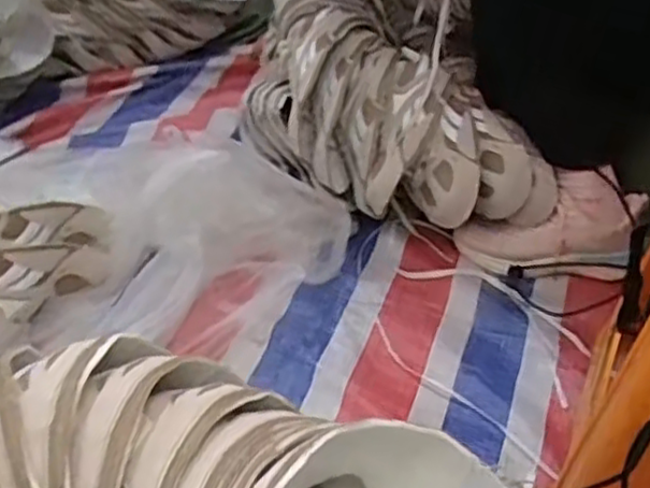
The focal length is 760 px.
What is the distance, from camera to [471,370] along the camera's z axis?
89.9cm

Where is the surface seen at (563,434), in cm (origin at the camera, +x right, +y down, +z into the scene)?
(27.9, 22.3, 86.3)

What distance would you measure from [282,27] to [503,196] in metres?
0.393

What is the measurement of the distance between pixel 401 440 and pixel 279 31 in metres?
0.743

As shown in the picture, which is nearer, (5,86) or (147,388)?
(147,388)

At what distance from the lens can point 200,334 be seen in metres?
0.931

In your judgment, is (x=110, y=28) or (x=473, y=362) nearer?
(x=473, y=362)

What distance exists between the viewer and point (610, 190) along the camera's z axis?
3.150 ft

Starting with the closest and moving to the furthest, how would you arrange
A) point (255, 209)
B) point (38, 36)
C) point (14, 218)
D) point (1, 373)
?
point (1, 373), point (14, 218), point (255, 209), point (38, 36)

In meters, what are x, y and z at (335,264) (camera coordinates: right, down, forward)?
(0.015, 0.029, 1.021)

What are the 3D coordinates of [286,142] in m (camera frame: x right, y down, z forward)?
(-0.051, -0.136, 1.035)

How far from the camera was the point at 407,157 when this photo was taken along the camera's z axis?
0.970m

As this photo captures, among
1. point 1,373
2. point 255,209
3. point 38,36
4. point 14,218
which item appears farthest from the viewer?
point 38,36

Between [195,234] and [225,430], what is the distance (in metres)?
0.419

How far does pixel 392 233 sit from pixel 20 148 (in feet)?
1.813

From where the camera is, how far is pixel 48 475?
49.6 cm

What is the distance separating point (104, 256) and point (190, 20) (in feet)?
1.657

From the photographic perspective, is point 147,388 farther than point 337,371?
No

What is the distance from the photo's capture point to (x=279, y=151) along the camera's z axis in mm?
1061

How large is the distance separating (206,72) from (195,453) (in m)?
0.933

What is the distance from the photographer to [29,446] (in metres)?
0.498

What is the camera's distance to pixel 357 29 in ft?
3.259

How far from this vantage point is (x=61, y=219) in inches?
38.10
